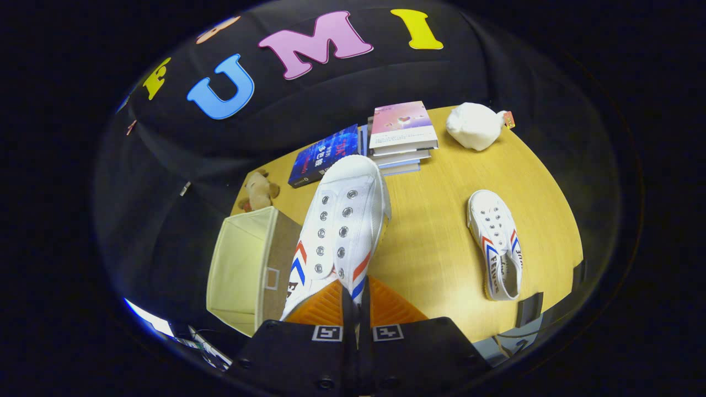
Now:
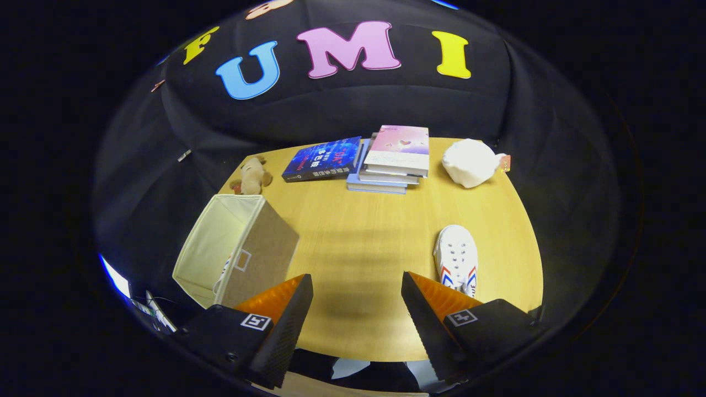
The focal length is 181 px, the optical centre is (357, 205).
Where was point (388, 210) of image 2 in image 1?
[408, 191]
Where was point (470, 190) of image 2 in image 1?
[483, 152]
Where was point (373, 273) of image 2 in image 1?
[413, 260]
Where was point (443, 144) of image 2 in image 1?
[442, 113]
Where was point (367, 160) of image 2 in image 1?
[371, 144]
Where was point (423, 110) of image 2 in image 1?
[411, 86]
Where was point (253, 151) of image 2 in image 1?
[253, 167]
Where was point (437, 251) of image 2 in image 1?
[471, 222]
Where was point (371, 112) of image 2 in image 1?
[360, 99]
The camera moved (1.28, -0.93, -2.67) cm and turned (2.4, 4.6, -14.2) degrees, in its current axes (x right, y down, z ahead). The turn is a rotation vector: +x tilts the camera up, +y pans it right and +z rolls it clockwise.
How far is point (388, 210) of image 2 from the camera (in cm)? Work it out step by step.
In image 1: (408, 191)
Lens distortion: small
Without the rotation = (408, 191) rotated by (-2.4, -4.6, 14.2) degrees = (394, 210)
Disparity in x = 394 - 388 = 6 px, too small to triangulate
Estimated depth ≈ 44.9 cm
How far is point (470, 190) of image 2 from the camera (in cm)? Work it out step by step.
In image 1: (483, 152)
Lens distortion: too large to triangulate
Estimated depth ≈ 43.7 cm
